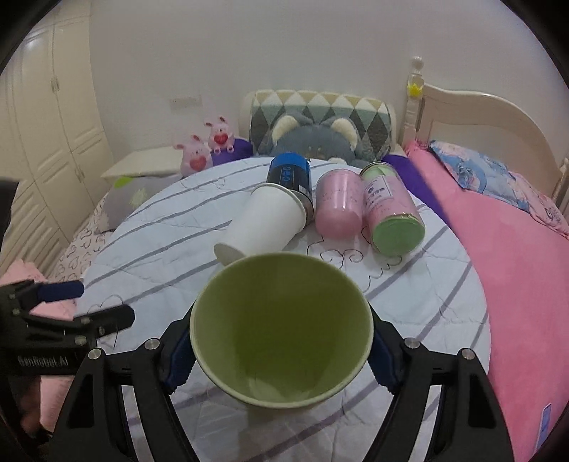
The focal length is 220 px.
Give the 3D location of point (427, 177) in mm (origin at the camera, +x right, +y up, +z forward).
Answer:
(611, 276, 736)

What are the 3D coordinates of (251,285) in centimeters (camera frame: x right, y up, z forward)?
(-1.6, -2.3, 11.7)

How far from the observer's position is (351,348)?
95 mm

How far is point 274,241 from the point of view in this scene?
214mm

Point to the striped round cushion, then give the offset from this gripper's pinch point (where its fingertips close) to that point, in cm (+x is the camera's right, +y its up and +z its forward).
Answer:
(409, 313), offset (12.9, -3.4, 5.7)

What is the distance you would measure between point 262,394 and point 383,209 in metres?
0.213

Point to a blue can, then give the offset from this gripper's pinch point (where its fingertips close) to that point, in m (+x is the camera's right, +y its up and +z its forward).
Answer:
(290, 178), offset (0.011, 0.115, 0.129)

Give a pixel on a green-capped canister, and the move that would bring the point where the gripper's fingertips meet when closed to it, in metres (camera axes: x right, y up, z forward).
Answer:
(391, 213), offset (0.116, 0.068, 0.080)

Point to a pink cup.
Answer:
(338,206)

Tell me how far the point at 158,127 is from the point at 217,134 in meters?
0.834

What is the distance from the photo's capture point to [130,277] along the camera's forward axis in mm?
223

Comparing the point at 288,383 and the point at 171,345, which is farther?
the point at 288,383

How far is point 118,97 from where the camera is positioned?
3.400ft

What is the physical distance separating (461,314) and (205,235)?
32.9 centimetres

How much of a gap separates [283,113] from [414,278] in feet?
3.007

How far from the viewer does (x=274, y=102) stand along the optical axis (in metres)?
0.887

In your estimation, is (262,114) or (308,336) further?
(262,114)

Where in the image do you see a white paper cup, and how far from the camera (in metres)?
(263, 224), 0.209 metres

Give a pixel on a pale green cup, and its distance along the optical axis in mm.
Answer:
[281, 334], 143 mm

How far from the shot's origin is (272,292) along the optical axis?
12.3 centimetres

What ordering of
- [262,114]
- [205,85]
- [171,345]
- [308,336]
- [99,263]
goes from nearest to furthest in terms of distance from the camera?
1. [171,345]
2. [308,336]
3. [99,263]
4. [262,114]
5. [205,85]

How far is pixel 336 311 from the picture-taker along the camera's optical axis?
0.112 metres

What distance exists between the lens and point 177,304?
201mm
